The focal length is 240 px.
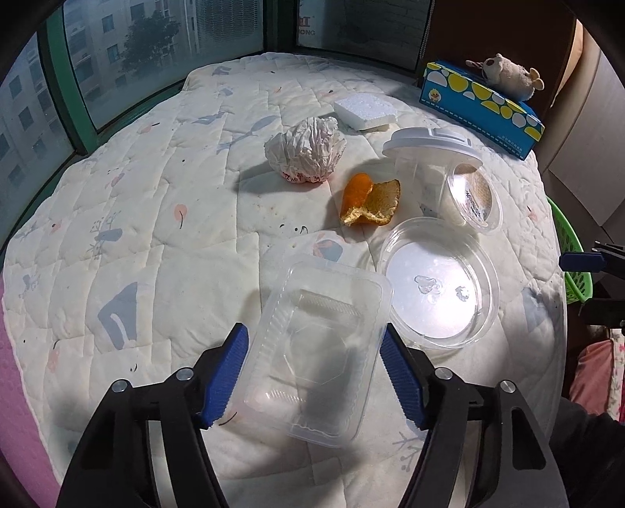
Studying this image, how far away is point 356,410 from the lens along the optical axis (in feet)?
0.373

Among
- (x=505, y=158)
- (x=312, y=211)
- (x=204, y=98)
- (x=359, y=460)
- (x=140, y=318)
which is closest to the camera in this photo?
(x=359, y=460)

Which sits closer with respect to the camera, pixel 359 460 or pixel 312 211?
pixel 359 460

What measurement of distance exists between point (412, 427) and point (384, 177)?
7.98 inches

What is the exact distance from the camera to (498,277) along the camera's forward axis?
0.157m

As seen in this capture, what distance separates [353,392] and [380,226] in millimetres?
119

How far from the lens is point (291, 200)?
0.187 metres

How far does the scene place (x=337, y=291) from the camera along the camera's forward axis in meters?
0.148

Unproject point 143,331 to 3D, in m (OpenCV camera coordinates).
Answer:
(-0.113, 0.044, 0.128)

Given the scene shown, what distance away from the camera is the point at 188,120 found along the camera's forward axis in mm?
272

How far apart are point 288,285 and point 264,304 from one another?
19 millimetres

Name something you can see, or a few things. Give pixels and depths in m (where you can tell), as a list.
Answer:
- tipped plastic cup (441, 175): 0.153 m
- foam block (365, 111): 0.233 m
- clear tray (316, 351)
- blue tissue box (481, 104): 0.246 m
- plush toy (507, 75)
- clear round lid (439, 283)

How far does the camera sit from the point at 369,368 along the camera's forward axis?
4.86 inches

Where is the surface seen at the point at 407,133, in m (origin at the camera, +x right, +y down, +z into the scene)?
(0.075, -0.103, 0.157)

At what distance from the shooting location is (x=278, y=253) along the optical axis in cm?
16.3

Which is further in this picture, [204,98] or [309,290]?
[204,98]

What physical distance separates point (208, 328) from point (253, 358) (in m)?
0.034

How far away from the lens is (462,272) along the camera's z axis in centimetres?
15.9
